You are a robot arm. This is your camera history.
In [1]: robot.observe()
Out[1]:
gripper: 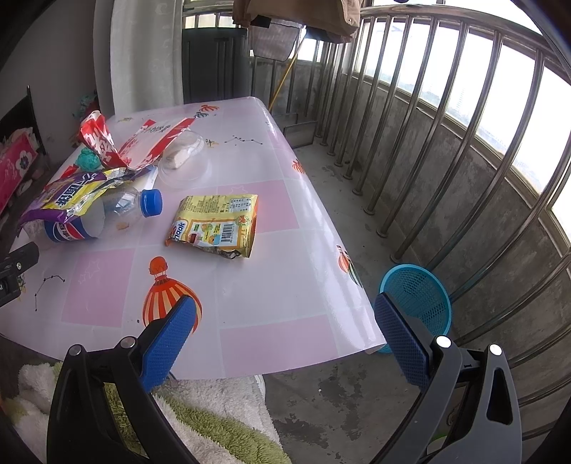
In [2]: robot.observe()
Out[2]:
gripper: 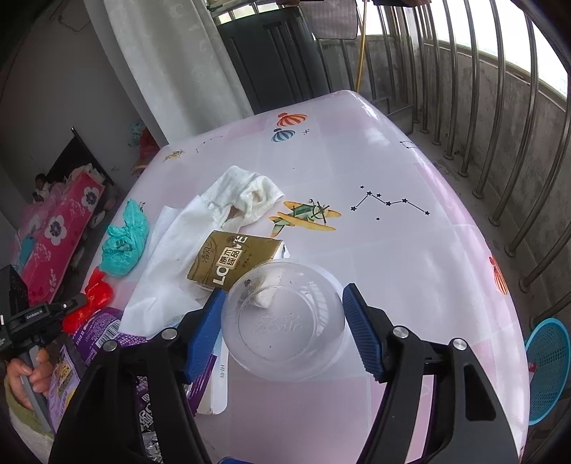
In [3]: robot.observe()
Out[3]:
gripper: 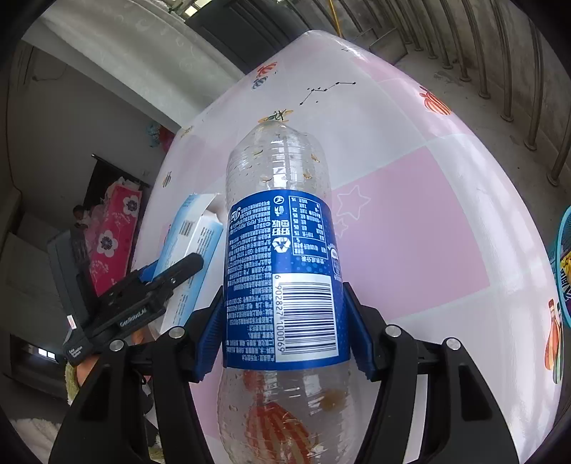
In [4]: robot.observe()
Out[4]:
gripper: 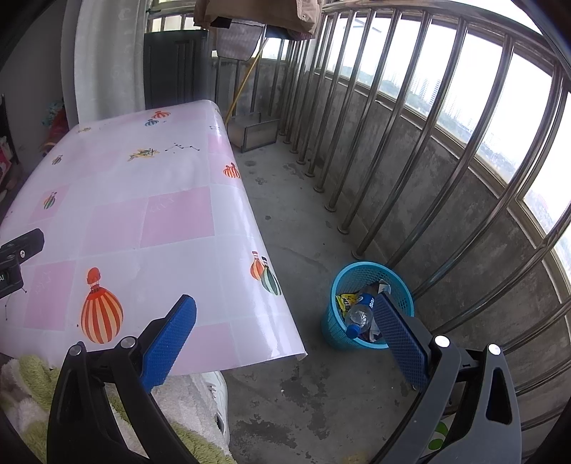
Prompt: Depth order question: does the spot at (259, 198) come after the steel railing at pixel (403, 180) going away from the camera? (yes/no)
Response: Yes.

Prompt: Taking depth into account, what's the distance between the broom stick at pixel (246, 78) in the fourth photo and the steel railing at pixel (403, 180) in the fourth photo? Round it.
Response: About 1.25 m.

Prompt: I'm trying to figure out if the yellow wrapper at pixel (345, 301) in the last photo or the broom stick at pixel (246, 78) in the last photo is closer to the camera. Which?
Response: the yellow wrapper

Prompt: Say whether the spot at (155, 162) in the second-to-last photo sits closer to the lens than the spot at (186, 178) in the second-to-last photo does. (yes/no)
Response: No.

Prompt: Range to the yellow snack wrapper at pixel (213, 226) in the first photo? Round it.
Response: Depth: 0.22 m.

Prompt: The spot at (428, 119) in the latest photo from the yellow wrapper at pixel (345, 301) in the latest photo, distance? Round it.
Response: About 0.63 m apart.

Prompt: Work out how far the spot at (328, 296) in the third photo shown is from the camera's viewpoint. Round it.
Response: Maybe 0.09 m.

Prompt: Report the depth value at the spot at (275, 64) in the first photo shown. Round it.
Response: 1.32 m or so.

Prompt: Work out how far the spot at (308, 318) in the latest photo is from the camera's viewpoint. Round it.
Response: The camera is 0.69 m from the spot at (308, 318) in the latest photo.

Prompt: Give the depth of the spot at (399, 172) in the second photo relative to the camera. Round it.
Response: Close to 0.21 m.

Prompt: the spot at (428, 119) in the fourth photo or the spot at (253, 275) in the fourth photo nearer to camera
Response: That would be the spot at (253, 275) in the fourth photo.

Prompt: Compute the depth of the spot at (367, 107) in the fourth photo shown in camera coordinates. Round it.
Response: 0.75 m.

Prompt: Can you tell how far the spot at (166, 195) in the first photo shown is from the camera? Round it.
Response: Depth: 0.27 m.

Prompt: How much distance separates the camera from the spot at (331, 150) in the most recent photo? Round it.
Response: The spot at (331, 150) in the most recent photo sits about 1.08 m away.

